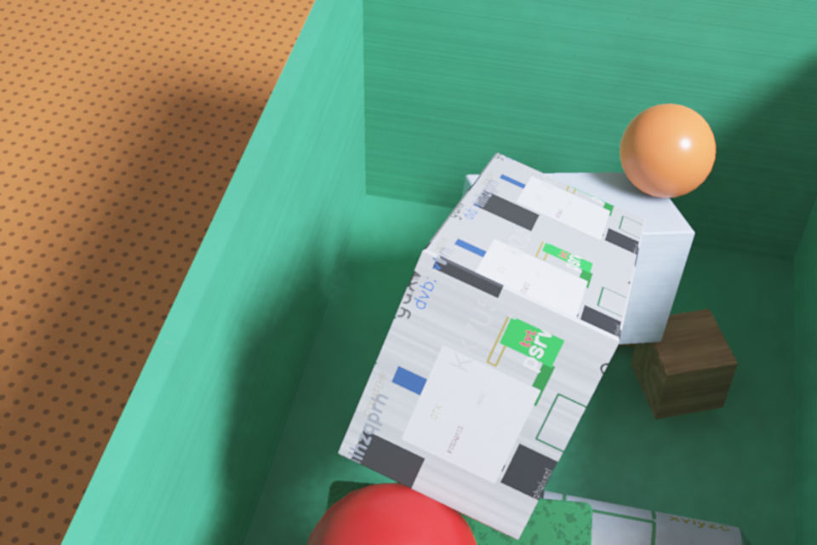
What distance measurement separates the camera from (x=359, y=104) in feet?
2.101

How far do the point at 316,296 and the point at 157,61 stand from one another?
26.1cm

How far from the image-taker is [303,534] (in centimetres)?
54.7

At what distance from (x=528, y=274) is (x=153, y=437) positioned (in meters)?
0.133

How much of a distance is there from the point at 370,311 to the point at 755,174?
214 millimetres

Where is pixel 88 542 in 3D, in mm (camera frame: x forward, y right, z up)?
(354, -94, -79)

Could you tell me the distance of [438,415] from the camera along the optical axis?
394 mm

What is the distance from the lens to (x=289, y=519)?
552 millimetres

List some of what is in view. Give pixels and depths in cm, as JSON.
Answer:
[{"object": "ball", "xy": [667, 151], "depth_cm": 53.4}, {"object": "cube", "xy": [685, 366], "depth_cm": 57.1}]

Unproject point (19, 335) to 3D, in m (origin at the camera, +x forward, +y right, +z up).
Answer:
(0.629, -0.202, -0.033)

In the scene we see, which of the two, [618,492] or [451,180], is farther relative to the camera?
[451,180]

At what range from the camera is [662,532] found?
1.608 feet

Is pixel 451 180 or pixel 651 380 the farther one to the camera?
pixel 451 180

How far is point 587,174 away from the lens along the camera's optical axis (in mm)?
572

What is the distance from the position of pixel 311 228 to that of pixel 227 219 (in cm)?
13.0

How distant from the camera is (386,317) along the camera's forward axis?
637mm

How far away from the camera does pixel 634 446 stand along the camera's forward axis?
1.912ft
